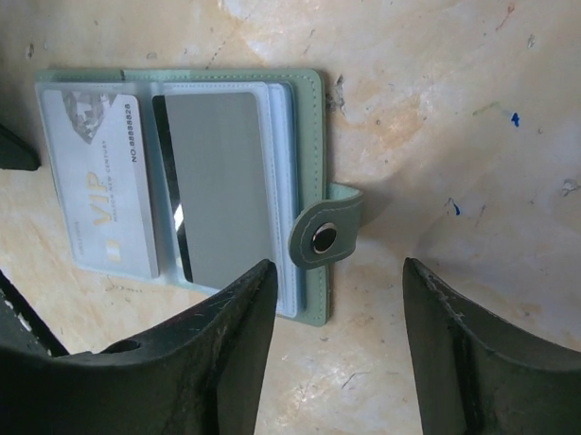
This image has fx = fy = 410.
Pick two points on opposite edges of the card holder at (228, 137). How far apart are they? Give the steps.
Actual size ~ 9.7 cm
Edges: (199, 70), (199, 290)
Size in the image = 290 - 70 = 220 px
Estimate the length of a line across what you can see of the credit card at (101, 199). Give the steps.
Actual size ~ 8.8 cm
Edges: (88, 91), (110, 273)
Size in the image = sqrt((110 - 88)**2 + (273 - 91)**2) = 183 px
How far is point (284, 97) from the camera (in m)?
0.142
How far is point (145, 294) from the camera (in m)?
0.225
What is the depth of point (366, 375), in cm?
17.7
